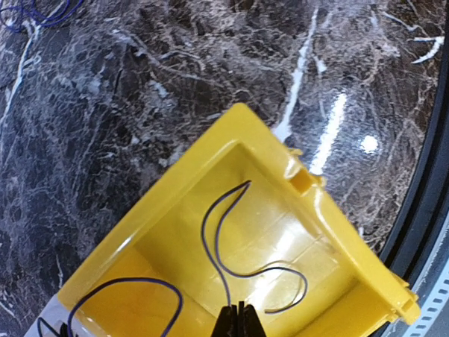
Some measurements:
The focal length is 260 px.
Q: Does the yellow bin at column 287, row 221 lie on the left-hand or right-hand side of the gripper?
A: right
Q: Robot, how far forward along the approach axis is the yellow bin from your fingertips in inches? Just the number.
A: 3.0
